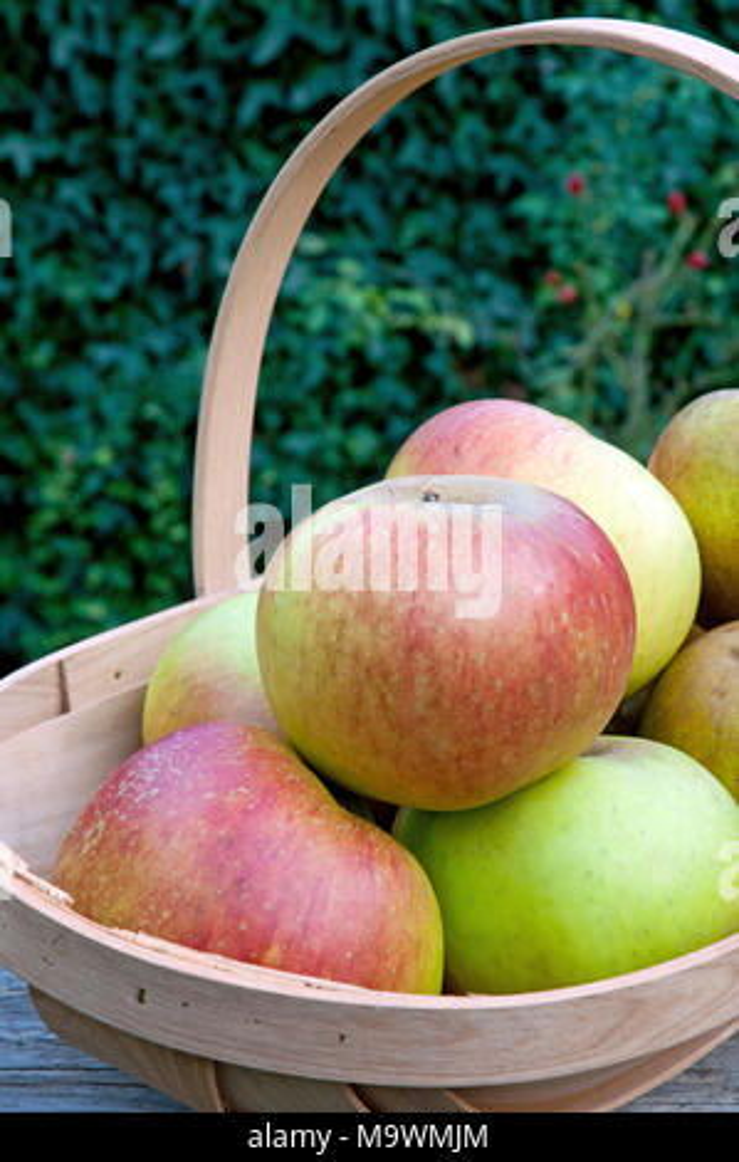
the apple at 253,866 major axis length	0.086 m
Distance (the green apple at 586,488, the apple at 253,866)	0.149 m
